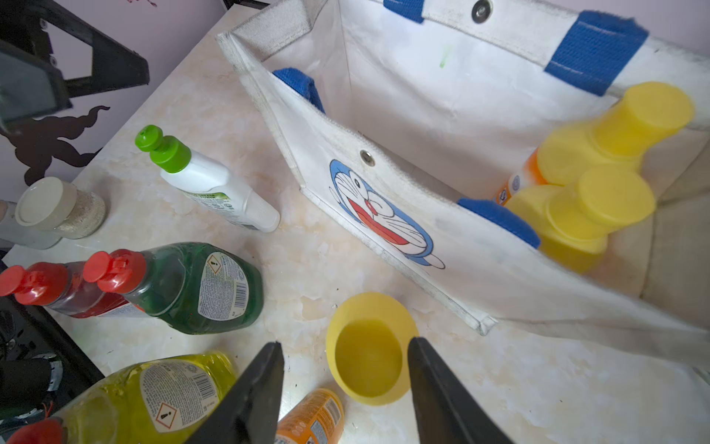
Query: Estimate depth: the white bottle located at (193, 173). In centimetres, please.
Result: 25.4
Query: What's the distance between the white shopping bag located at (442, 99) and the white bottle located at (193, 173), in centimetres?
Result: 26.2
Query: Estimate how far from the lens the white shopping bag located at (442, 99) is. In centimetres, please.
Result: 25.1
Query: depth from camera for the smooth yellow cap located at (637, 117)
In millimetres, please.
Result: 124
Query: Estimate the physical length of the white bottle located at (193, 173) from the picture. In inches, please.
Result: 7.8
